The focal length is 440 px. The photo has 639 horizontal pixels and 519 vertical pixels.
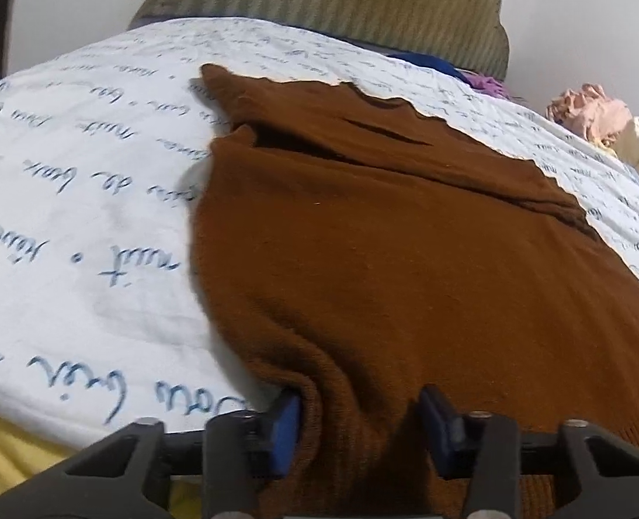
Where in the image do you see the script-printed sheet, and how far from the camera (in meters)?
[46,204], 0.188 meters

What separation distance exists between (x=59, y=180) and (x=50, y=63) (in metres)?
0.320

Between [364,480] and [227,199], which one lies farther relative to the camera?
[227,199]

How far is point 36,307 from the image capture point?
0.460 ft

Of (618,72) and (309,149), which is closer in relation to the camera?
(309,149)

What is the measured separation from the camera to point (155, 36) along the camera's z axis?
609mm

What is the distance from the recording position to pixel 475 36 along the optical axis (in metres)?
1.956

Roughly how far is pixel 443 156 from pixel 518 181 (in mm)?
96

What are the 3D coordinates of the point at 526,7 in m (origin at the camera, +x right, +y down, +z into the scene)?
(1.174, -1.525, 2.075)

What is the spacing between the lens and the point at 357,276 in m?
0.207

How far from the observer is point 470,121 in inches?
26.29

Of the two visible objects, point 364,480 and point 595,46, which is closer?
point 364,480

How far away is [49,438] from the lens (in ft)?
0.354

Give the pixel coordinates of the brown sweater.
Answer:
(396,251)

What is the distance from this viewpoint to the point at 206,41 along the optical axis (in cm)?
57.7

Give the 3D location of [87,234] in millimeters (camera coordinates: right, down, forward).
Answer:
(-107, -13, 183)

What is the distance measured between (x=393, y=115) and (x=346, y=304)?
391 mm

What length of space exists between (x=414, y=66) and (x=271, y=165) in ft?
2.294

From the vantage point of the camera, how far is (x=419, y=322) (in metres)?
0.197
